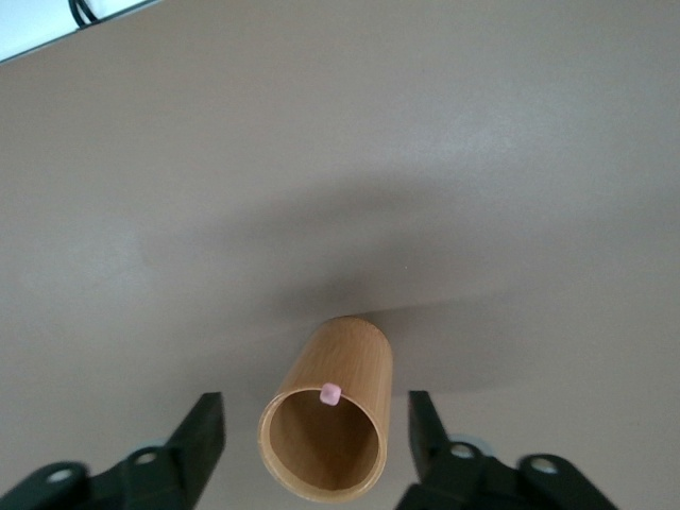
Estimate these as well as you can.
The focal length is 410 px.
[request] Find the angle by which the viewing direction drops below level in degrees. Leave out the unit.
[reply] 76
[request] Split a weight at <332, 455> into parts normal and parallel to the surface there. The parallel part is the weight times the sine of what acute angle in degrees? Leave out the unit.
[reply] 89
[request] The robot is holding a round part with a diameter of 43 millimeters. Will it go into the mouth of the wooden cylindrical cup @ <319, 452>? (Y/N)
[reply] Y.
